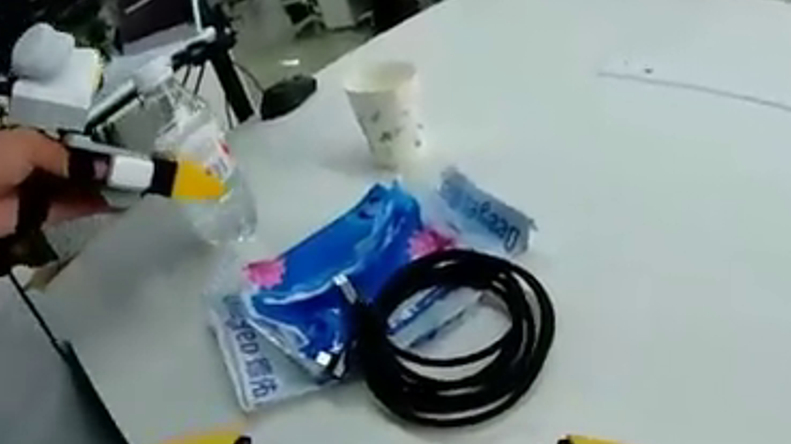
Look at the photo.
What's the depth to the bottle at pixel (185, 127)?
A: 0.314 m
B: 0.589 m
A: 0.314 m
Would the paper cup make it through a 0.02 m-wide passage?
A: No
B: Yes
A: No
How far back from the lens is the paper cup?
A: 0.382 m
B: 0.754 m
A: 0.382 m
